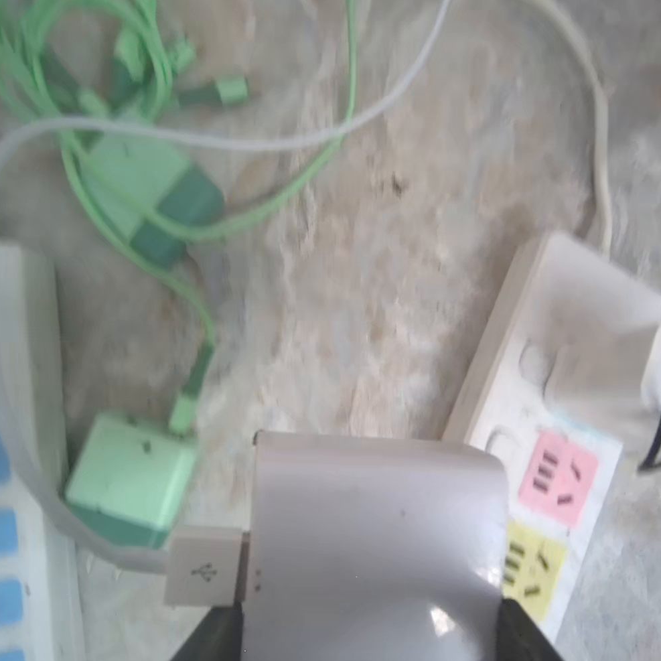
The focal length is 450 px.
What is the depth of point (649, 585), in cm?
24.9
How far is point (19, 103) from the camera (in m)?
0.19
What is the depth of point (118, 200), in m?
0.18
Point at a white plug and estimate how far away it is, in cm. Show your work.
Position in the image: (370, 562)
Opposite edges: (246, 581), (501, 599)
Size in pixels = √((501 − 246)² + (599 − 581)²) = 256 px
Actual size ≈ 4.6 cm
Distance = focal length × actual size / size in pixels = 450 × 4.6 / 256 = 8.1 cm
